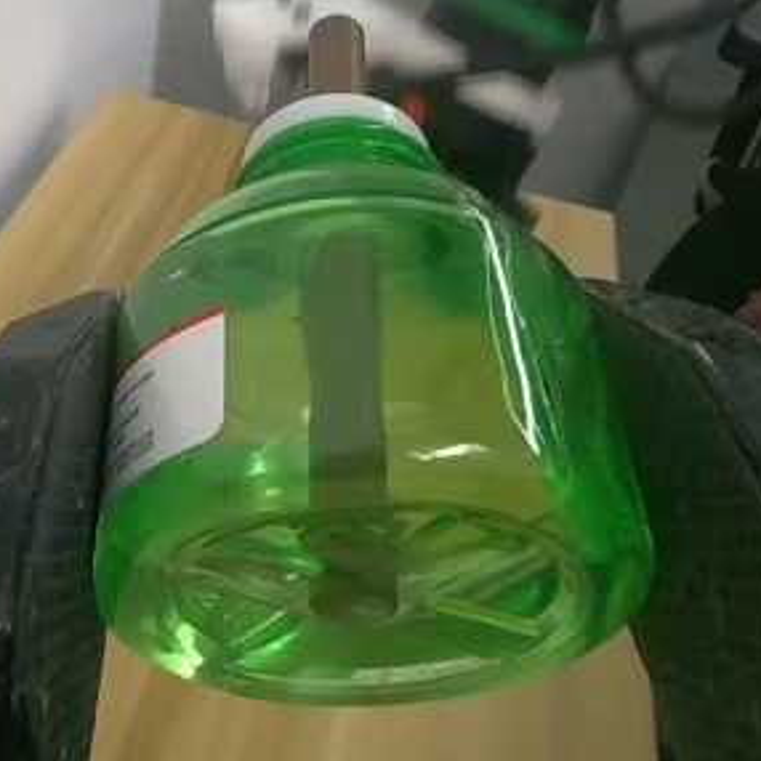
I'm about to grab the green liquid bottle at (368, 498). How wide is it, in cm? roughly 4 cm
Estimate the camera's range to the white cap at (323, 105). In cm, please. I'd estimate 11 cm.
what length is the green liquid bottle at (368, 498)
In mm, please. Estimated 57 mm.
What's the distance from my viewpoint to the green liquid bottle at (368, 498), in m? About 0.07 m from the camera.
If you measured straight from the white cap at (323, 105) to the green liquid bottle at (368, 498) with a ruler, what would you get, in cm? They're about 5 cm apart.
